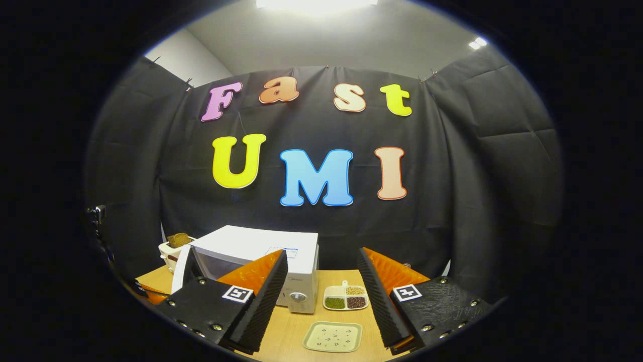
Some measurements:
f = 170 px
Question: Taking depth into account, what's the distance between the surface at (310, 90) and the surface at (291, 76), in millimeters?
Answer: Close to 251 millimeters.

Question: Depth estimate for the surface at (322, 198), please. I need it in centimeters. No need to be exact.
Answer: Depth: 94 centimeters.

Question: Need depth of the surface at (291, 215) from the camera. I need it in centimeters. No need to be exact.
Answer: Looks like 94 centimeters.

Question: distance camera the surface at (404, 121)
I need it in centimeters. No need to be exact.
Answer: I'd say 101 centimeters.

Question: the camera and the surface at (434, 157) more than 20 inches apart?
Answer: Yes

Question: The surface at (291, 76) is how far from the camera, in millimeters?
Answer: Somewhere near 976 millimeters.

